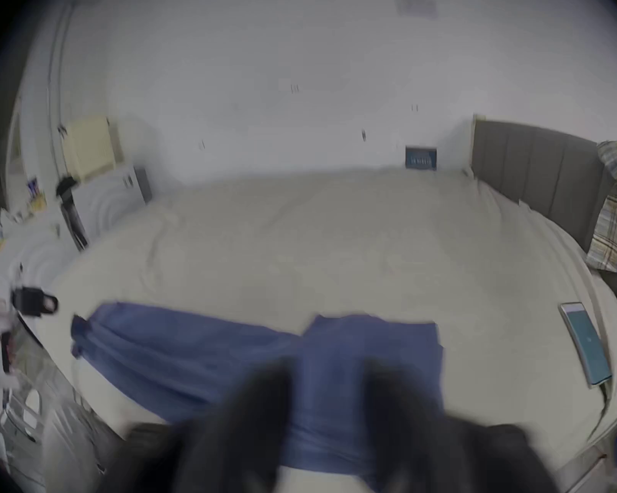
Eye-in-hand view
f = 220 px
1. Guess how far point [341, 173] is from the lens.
It's about 98.4 centimetres away.
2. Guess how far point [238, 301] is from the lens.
It's about 34.8 centimetres away.
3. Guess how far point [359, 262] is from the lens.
It's about 38.6 centimetres away.
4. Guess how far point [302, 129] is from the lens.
It's about 106.5 centimetres away.
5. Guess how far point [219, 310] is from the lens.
It's about 33.4 centimetres away.
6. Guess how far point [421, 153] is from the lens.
It's about 99.7 centimetres away.
